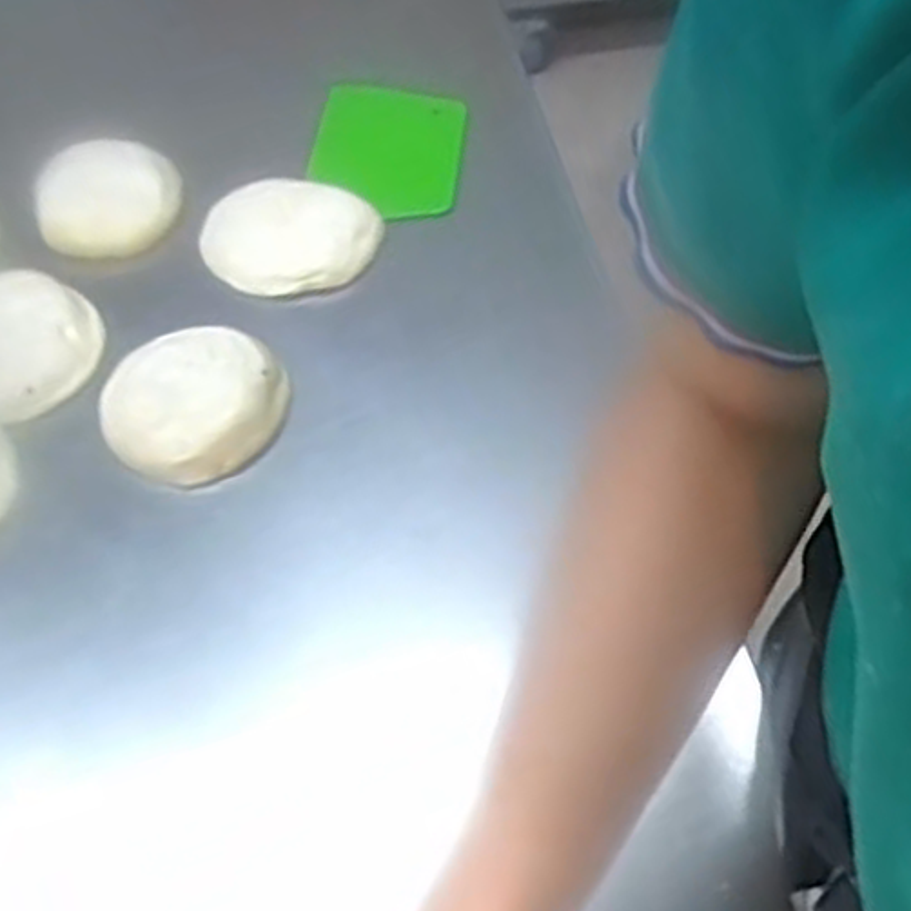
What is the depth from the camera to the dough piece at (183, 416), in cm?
63.6
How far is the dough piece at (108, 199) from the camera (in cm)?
73.8
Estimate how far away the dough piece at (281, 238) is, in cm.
71.3
